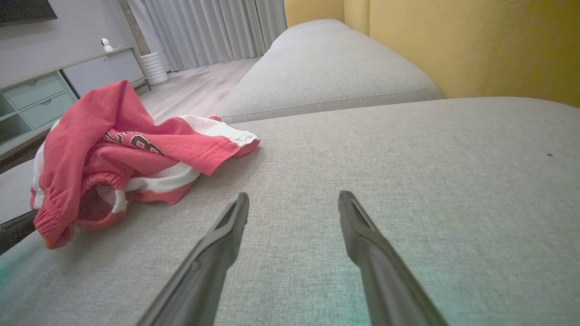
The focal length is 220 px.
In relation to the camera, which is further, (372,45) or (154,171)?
(372,45)

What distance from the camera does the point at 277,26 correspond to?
3.008m

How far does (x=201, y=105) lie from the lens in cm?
177.1

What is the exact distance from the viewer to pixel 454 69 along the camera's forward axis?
0.469 metres

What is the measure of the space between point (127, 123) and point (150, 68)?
10.573ft

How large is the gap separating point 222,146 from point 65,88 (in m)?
2.395

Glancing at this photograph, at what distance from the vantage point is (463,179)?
0.176 meters

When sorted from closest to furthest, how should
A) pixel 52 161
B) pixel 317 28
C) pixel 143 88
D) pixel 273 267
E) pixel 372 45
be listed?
pixel 273 267, pixel 52 161, pixel 372 45, pixel 317 28, pixel 143 88

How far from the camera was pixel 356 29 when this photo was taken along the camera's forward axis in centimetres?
150.7

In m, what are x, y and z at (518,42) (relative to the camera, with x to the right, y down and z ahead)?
(0.388, -0.237, 0.355)

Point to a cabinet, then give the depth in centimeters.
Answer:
(41, 100), 153.8 centimeters

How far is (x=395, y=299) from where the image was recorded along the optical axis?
60 mm

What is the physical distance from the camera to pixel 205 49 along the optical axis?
10.672 feet

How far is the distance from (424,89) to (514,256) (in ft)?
1.483

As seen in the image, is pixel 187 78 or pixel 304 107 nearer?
pixel 304 107

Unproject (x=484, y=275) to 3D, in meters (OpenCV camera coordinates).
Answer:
(0.108, 0.053, 0.120)

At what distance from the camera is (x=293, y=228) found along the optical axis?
6.43 inches

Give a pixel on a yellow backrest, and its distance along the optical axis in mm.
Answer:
(453, 45), 465 mm

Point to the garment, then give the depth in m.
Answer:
(123, 154), 0.182 m

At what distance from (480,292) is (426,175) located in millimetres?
97
